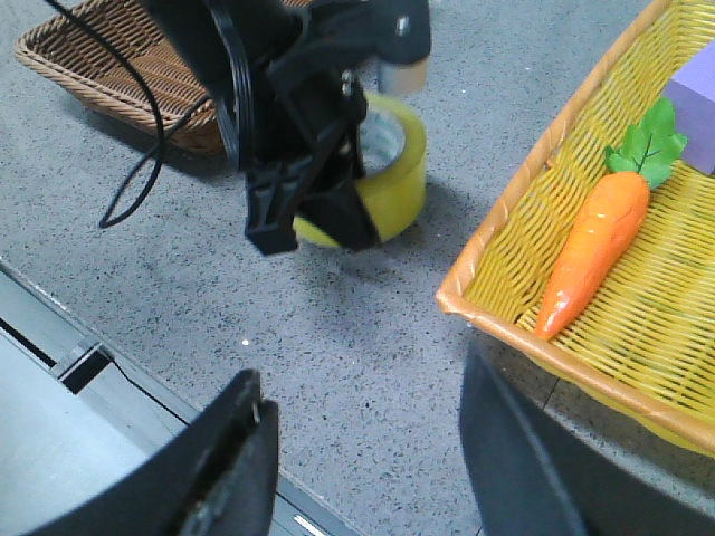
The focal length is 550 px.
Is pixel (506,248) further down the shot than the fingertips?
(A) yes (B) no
(B) no
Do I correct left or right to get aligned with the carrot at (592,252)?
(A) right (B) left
(A) right
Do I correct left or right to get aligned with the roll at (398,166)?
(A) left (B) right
(B) right
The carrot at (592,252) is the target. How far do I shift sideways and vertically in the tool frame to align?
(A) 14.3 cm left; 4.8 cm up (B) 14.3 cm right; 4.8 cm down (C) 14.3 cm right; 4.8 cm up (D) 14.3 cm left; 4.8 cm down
(B) 14.3 cm right; 4.8 cm down
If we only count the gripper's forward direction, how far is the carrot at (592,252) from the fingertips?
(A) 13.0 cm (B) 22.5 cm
(B) 22.5 cm
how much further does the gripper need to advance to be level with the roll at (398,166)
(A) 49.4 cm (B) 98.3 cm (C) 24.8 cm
(C) 24.8 cm
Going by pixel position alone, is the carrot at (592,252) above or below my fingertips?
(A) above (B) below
(A) above
